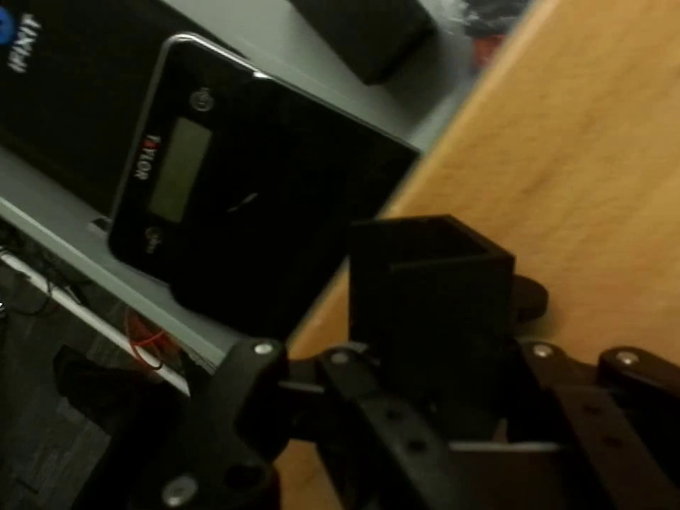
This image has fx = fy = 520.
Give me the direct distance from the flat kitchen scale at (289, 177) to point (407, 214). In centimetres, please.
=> 13.5 cm
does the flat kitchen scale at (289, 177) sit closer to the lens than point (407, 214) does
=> No
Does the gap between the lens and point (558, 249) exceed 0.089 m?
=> Yes
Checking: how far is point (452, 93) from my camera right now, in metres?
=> 0.283 m
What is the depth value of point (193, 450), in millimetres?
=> 92 mm
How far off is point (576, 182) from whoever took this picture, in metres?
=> 0.150 m
